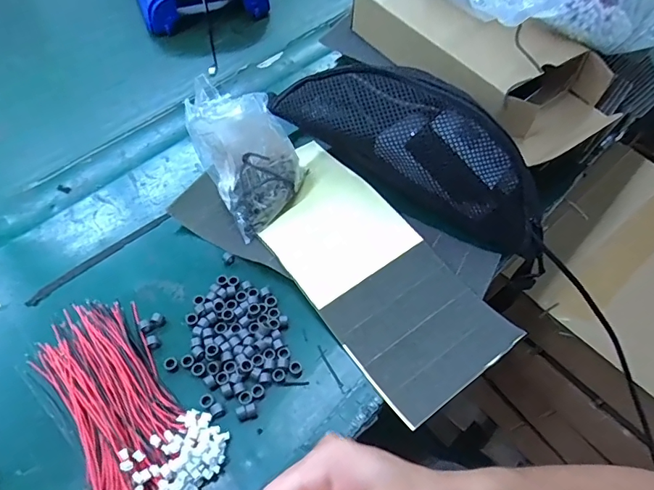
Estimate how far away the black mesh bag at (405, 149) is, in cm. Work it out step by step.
Endpoints: (272, 95), (534, 256)
Real size ≈ 29.9 cm
Apparent size = √((534 - 272)² + (256 - 95)²) = 308 px
Focal length ≈ 460 px
Distance from the camera = focal length · real size / apparent size = 460 · 29.9 / 308 = 44.7 cm
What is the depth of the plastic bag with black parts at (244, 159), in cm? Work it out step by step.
Endpoints: (200, 75), (279, 214)
Real size ≈ 15.0 cm
Apparent size = √((279 - 200)² + (214 - 75)²) = 160 px
Distance from the camera = focal length · real size / apparent size = 460 · 15.0 / 160 = 43.1 cm
